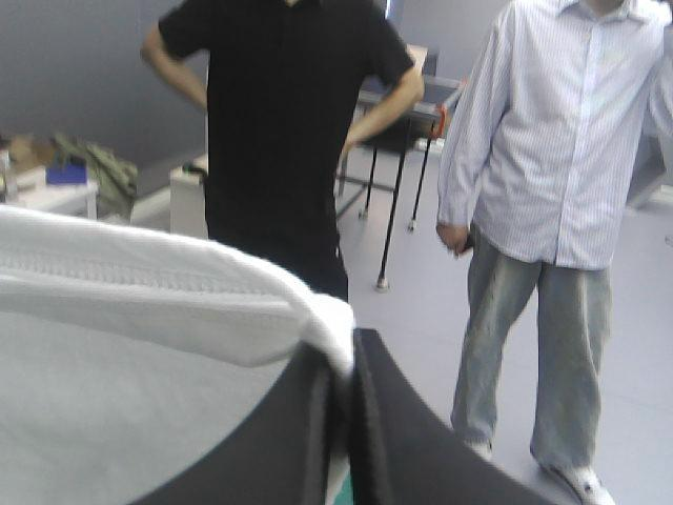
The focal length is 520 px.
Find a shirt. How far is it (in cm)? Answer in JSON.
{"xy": [564, 84], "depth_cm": 108.2}
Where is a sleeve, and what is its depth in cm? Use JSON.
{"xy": [485, 100], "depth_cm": 117.0}
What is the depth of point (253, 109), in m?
1.188
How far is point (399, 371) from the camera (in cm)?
9.7
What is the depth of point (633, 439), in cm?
197.6
